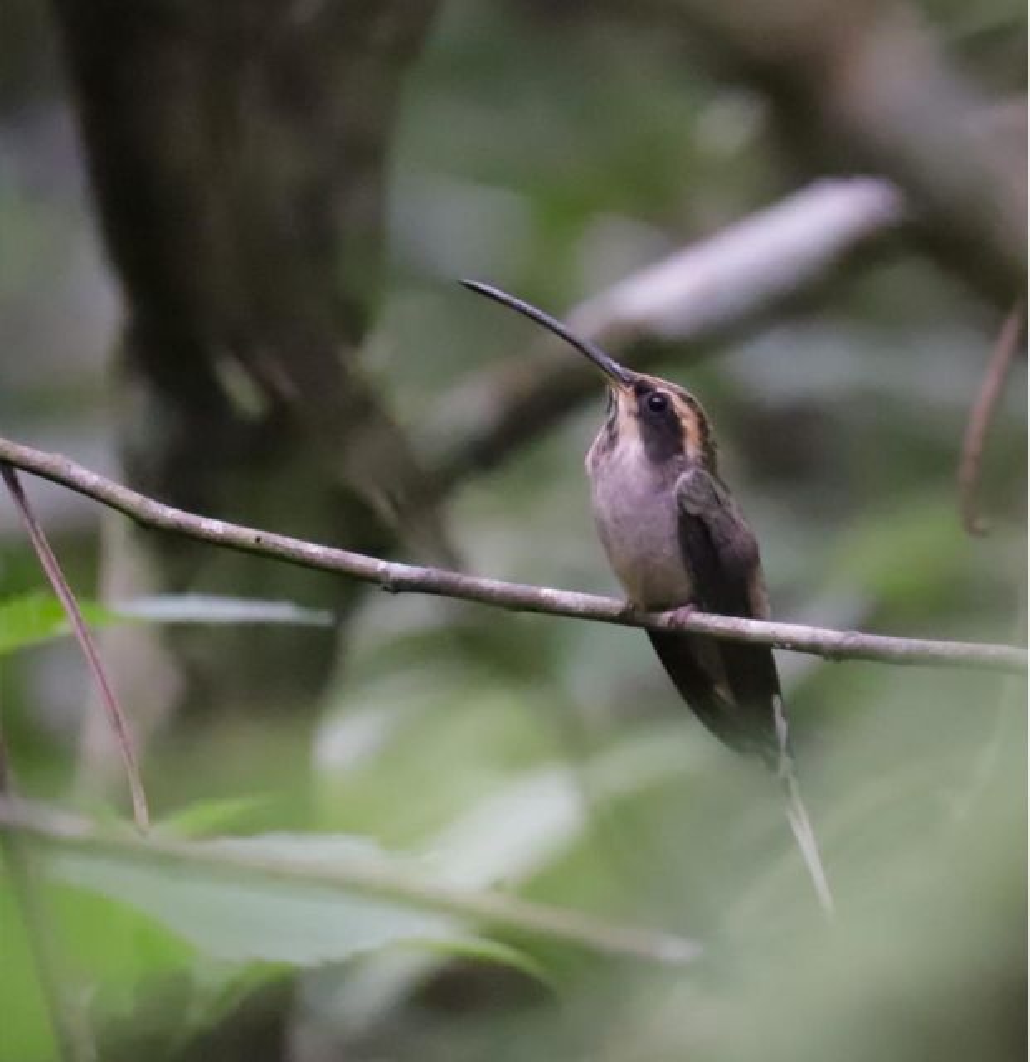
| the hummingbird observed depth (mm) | 495 |
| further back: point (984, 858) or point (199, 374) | point (199, 374) |
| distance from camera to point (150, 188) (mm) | 607 |
